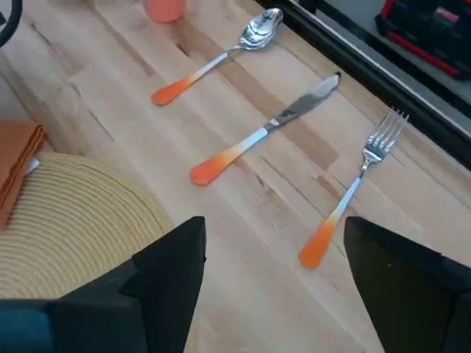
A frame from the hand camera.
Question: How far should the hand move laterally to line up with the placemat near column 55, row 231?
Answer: I'd say 20.2 cm left.

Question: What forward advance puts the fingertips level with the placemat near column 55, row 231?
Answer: About 17.9 cm, forward only.

